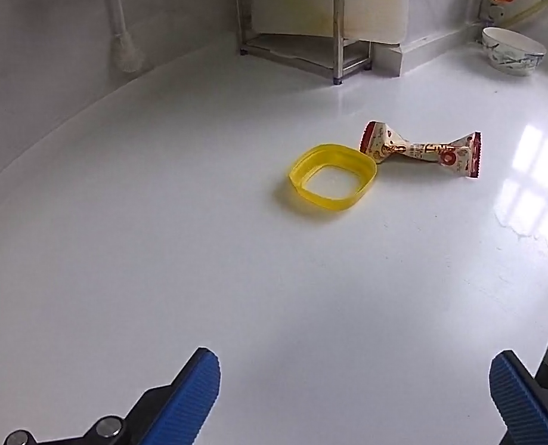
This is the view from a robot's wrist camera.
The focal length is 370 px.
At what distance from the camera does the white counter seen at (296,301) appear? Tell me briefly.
The camera is 26.1 cm from the white counter seen at (296,301).
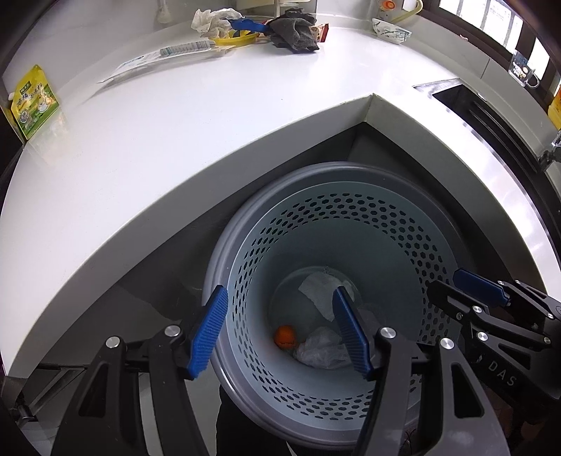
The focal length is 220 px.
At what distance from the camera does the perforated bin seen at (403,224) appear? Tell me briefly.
The camera is 23.2 cm from the perforated bin seen at (403,224).
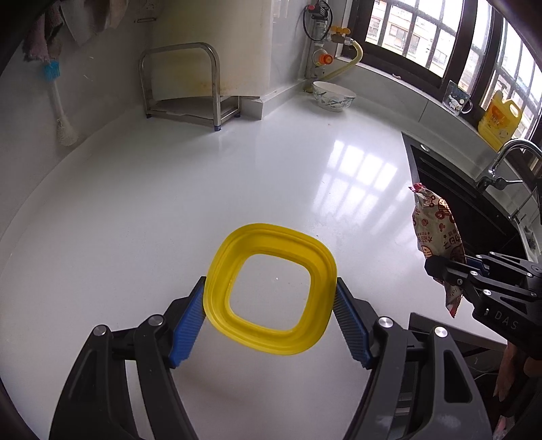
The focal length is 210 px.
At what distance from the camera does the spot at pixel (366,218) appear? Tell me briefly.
The camera is 25.6 cm from the spot at pixel (366,218).
